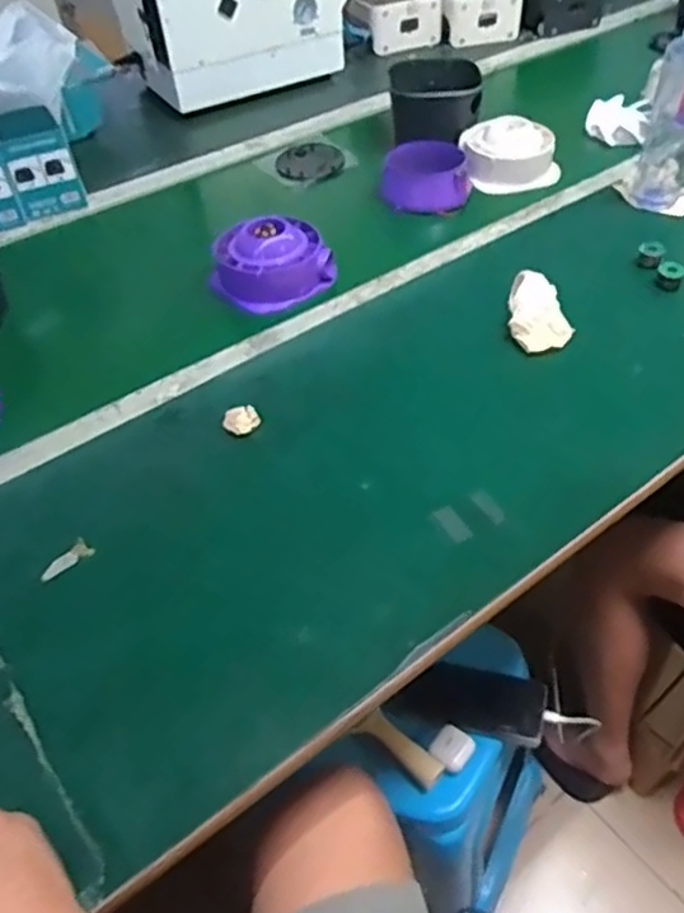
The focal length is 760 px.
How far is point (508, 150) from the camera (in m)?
1.09
